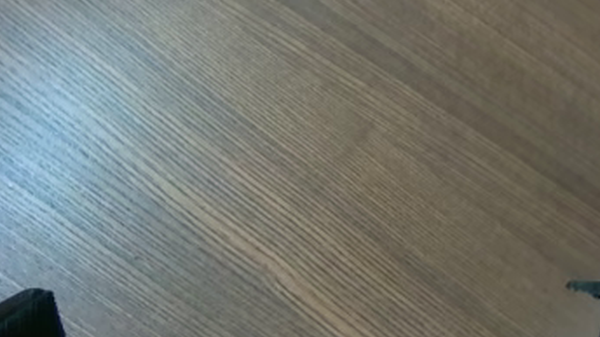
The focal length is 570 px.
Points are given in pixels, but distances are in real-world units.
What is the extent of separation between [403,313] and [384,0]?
0.174 metres

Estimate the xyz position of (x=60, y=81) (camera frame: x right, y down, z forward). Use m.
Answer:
(-0.115, -0.042, 0.276)

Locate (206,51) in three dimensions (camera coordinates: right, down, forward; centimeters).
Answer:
(-4.8, -6.1, 29.5)

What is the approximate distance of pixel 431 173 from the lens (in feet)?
0.986

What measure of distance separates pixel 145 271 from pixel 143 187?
0.038 meters

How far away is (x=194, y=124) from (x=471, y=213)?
15.1 cm

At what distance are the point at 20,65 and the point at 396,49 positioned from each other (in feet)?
0.637

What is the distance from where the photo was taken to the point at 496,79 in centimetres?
32.4

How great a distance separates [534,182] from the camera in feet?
1.021

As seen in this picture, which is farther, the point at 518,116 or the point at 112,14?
the point at 518,116

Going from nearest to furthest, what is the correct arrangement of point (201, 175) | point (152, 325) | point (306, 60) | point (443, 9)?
point (152, 325)
point (201, 175)
point (306, 60)
point (443, 9)

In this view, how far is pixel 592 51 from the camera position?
1.129 ft

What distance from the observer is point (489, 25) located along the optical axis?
33.4 centimetres

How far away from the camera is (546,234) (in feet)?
0.999

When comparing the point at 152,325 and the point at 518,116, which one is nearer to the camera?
the point at 152,325

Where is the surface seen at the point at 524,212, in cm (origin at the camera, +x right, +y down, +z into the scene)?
(12.3, 2.4, 30.5)

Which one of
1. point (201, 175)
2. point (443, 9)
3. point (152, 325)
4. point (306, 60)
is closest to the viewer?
point (152, 325)

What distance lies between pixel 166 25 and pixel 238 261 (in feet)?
0.414

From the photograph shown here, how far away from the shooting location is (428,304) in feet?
0.925

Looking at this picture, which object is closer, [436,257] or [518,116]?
[436,257]

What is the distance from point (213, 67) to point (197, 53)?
0.011 meters

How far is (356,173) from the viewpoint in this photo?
0.292 m

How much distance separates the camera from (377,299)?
0.913 feet
